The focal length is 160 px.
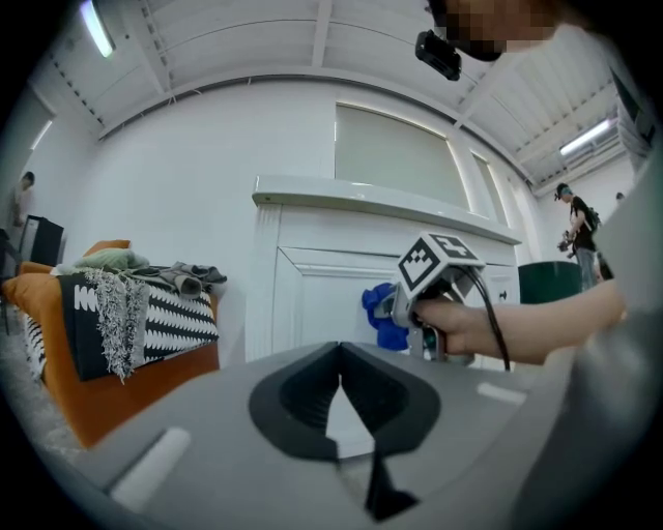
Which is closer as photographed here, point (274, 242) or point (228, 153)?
point (274, 242)

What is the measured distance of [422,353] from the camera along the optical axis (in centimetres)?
16.8

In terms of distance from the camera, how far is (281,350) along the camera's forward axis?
252mm

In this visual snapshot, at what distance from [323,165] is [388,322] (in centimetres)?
101.1

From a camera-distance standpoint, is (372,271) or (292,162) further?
(292,162)

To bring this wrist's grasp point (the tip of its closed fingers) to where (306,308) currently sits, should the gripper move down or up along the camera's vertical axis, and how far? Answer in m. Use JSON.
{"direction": "down", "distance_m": 0.029}

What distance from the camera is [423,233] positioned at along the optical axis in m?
0.175

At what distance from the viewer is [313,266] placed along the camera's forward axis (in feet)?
0.952

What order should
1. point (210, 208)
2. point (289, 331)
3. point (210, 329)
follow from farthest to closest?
point (210, 208), point (210, 329), point (289, 331)

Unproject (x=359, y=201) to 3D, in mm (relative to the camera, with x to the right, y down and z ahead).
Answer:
(52, -125, 292)

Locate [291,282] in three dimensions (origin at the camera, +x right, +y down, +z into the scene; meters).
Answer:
(-0.077, 0.032, 0.277)

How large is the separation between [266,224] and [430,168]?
1.762 metres

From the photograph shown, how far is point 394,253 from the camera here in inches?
12.92

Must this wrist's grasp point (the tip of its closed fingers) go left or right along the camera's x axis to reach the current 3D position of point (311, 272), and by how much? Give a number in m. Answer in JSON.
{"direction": "left", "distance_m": 0.050}

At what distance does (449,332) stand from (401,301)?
0.071m

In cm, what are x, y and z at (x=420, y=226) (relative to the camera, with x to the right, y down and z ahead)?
(21.5, -9.6, 35.4)

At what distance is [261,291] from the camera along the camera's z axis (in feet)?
0.863

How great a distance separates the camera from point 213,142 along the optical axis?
81.2 cm

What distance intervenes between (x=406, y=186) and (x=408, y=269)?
4.310 ft

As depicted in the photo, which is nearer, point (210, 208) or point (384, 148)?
point (210, 208)

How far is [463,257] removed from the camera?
5.61 inches

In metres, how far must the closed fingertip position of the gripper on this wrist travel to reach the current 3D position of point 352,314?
0.189

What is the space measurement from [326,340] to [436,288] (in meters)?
0.206

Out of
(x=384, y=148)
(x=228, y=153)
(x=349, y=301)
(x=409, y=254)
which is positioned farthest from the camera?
(x=384, y=148)

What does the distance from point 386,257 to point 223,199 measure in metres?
0.940

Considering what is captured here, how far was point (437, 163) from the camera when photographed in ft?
4.412

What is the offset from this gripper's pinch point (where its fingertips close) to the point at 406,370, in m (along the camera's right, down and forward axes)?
(0.026, -0.003, -0.048)
